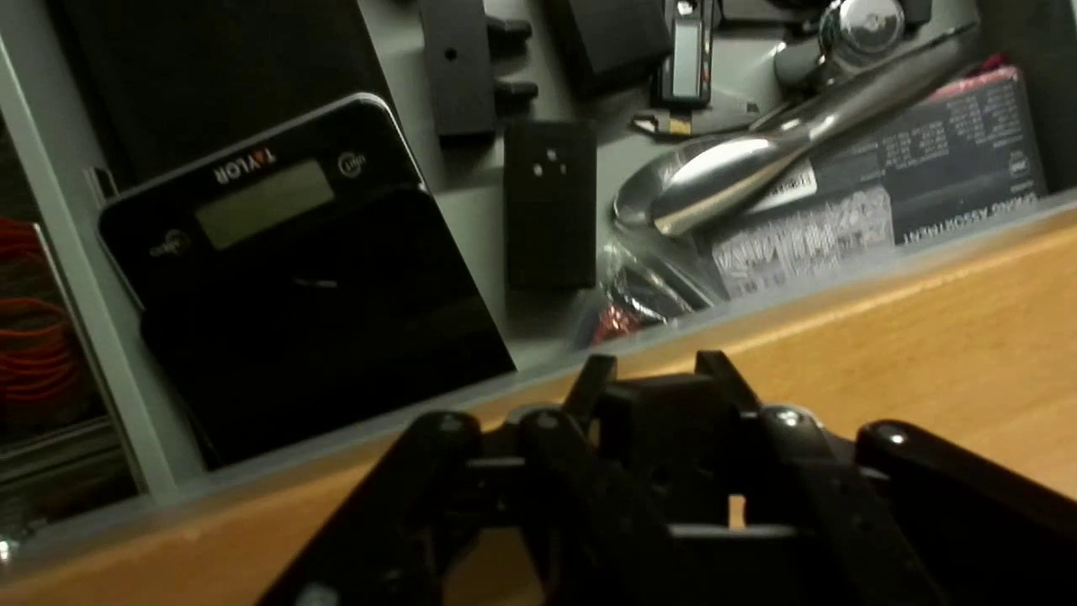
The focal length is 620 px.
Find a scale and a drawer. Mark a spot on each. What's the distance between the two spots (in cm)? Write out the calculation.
Scale: pixel (282, 247), depth ≈ 29.6 cm
Drawer: pixel (43, 108), depth ≈ 26.5 cm
Difference in the image plane ≈ 10.6 cm
Depth difference = 29.6 - 26.5 = 3.1 cm
Straight-line distance = sqrt(difference in the image plane^2 + depth difference^2) = sqrt(10.6^2 + 3.1^2) = 11.0 cm
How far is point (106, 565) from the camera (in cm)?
19.1
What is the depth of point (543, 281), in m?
0.310
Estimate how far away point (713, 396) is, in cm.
13.9
